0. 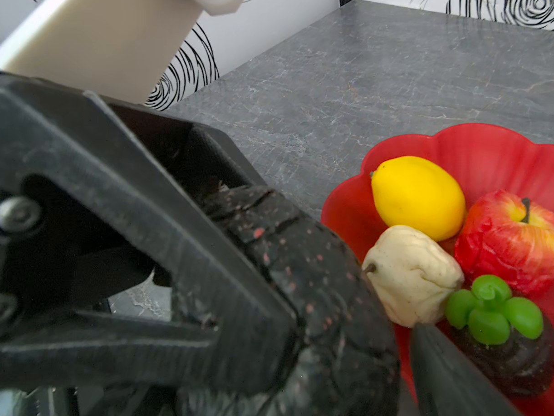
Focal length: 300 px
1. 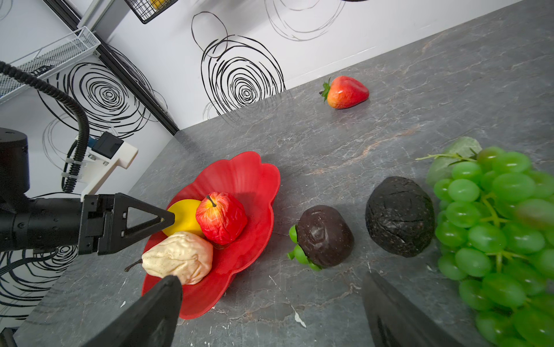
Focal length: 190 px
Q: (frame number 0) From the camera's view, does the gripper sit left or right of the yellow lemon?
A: left
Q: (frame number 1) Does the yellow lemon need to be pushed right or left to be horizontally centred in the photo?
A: right
